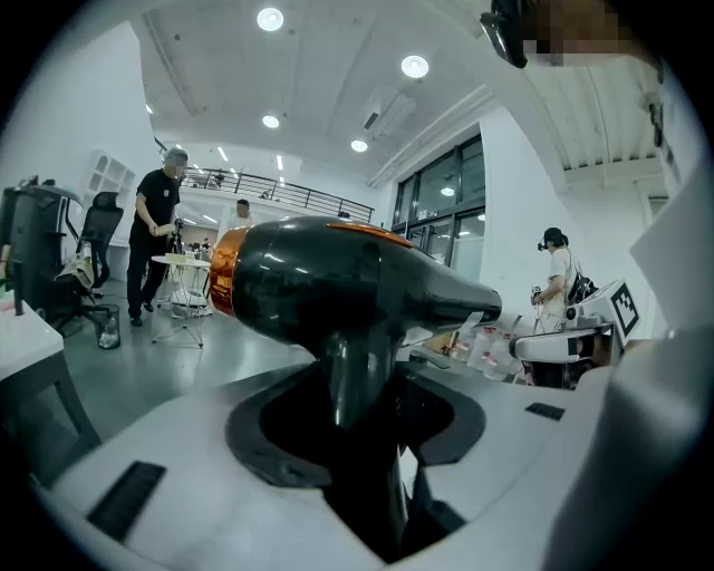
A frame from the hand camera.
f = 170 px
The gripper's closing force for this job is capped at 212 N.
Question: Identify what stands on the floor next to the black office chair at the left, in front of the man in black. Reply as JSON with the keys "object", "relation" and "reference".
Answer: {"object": "mesh waste bin", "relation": "next to", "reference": "black office chair"}

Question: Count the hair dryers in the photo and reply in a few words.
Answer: One hair dryer

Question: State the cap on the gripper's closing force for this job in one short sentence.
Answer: The gripper's closing force is capped at 212 N.

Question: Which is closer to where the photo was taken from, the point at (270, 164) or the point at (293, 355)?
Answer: The point at (293, 355).

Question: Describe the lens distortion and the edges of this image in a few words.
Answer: Strong fisheye distortion, dark corners

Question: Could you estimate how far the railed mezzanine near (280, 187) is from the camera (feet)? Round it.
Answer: 18 feet.

